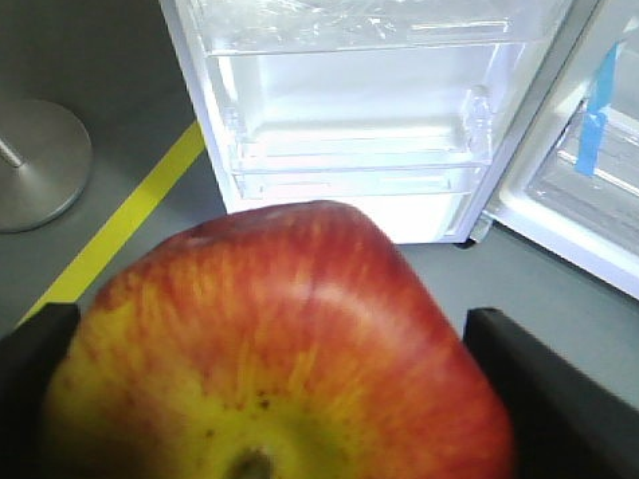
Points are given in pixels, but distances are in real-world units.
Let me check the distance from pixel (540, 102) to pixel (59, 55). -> 1047 millimeters
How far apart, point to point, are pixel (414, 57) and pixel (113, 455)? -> 579 millimeters
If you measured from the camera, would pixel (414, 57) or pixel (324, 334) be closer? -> pixel (324, 334)
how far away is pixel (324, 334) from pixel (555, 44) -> 595 millimeters
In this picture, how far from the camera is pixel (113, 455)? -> 91 millimeters
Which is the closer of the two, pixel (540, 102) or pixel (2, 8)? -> pixel (540, 102)
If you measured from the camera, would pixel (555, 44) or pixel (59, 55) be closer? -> pixel (555, 44)
